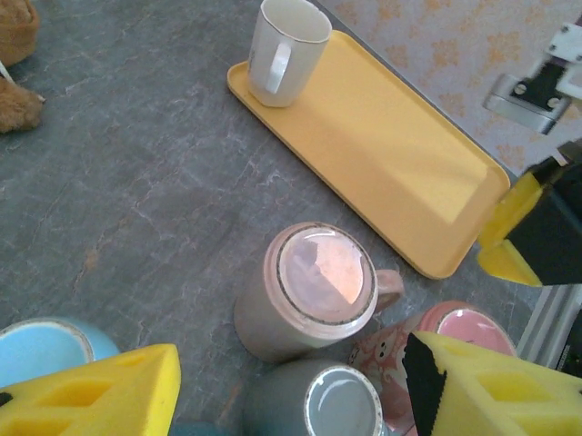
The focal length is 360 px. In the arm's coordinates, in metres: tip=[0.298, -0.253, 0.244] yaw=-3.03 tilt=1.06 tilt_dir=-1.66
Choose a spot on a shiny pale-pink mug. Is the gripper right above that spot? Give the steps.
Shiny pale-pink mug: at (314, 291)
Going straight down, the gripper lands at: (195, 414)
Gap right in the picture ~ 0.056 m
Gap up in the picture ~ 0.066 m
Picture right, in the arm's axes = (cos(yaw), sin(yaw)) = (cos(-3.03), sin(-3.03)) = (-0.994, -0.111)
Picture up, in the arm's axes = (-sin(yaw), cos(yaw)) = (0.111, -0.994)
Move = gap right * picture right + gap up * picture up = 0.056 * (-0.994, -0.111) + 0.066 * (0.111, -0.994) = (-0.048, -0.072) m
Goal = tip + move = (0.298, -0.253) + (-0.048, -0.072) = (0.250, -0.325) m
Length of the move = sqrt((-0.048)**2 + (-0.072)**2) = 0.087 m
Lined up (within 0.02 m)? 0.087 >= 0.02, so no
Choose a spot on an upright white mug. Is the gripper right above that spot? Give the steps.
Upright white mug: at (286, 50)
Going straight down, the gripper lands at: (195, 414)
Gap right in the picture ~ 0.036 m
Gap up in the picture ~ 0.331 m
Picture right, in the arm's axes = (cos(yaw), sin(yaw)) = (cos(-3.03), sin(-3.03)) = (-0.994, -0.111)
Picture up, in the arm's axes = (-sin(yaw), cos(yaw)) = (0.111, -0.994)
Move = gap right * picture right + gap up * picture up = 0.036 * (-0.994, -0.111) + 0.331 * (0.111, -0.994) = (0.001, -0.333) m
Goal = tip + move = (0.298, -0.253) + (0.001, -0.333) = (0.299, -0.586) m
Length of the move = sqrt(0.001**2 + (-0.333)**2) = 0.333 m
Lined up (within 0.02 m)? 0.333 >= 0.02, so no
